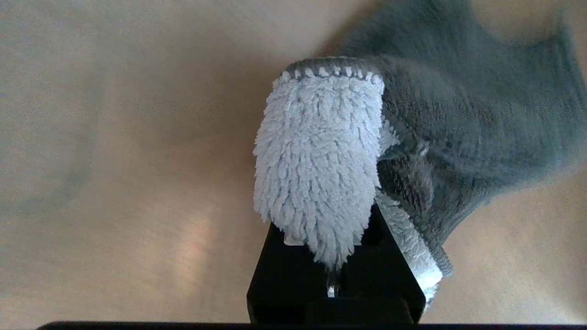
Prompt: what is distance of the point at (219,51) to the camera
Roughly is fine.
Response: Approximately 6 inches

